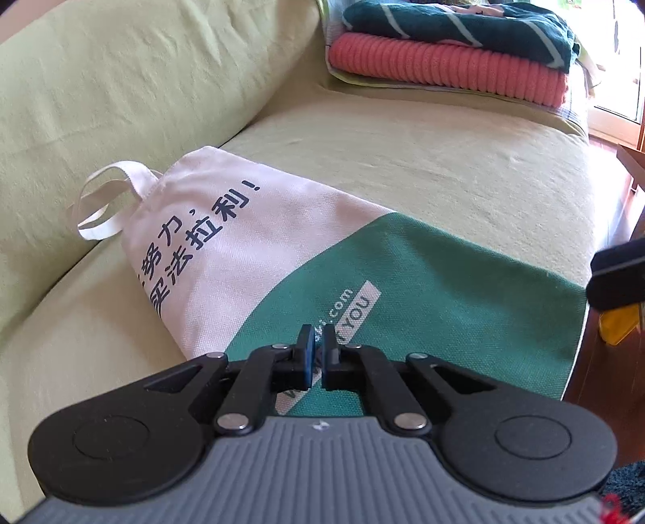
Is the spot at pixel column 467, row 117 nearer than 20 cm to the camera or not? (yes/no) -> No.
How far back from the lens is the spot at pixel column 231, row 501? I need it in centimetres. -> 3.4 cm or so.
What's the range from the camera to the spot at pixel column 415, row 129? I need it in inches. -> I'd estimate 14.3 in.
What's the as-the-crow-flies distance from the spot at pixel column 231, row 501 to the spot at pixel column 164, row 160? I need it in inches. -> ~20.6 in
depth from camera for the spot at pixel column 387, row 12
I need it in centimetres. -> The depth is 46.3 cm.
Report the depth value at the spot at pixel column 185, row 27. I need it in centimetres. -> I'd estimate 36.7 cm.
